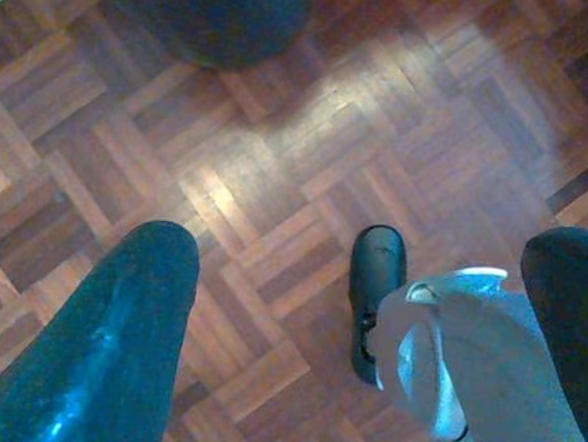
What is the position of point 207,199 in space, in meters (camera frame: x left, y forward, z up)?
(0.112, 0.663, 0.028)

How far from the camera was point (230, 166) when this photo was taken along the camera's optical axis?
66.2 centimetres

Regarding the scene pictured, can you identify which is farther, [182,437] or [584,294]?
[182,437]

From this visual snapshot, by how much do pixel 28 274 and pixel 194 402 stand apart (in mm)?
272

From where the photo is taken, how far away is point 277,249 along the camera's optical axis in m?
0.658

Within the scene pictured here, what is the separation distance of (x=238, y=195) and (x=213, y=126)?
0.095 m

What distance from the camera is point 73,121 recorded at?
0.675 m

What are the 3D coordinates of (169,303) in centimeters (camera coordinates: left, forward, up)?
(2.0, 8.2, -1.3)

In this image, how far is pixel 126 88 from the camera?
672 mm

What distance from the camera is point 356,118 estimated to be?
0.652 metres

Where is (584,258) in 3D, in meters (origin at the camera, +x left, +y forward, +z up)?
(-0.047, 0.080, -0.006)

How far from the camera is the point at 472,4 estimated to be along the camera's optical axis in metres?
0.645

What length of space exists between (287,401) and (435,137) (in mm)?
388

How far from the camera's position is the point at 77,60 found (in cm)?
67.5

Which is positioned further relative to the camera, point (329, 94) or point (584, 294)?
point (329, 94)

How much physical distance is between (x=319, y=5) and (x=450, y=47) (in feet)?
0.587

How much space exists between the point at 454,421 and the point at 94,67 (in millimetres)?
611

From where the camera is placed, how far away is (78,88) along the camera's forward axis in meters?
0.675

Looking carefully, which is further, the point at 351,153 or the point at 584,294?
the point at 351,153

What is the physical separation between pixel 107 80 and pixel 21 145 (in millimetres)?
140

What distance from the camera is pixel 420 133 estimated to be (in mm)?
647
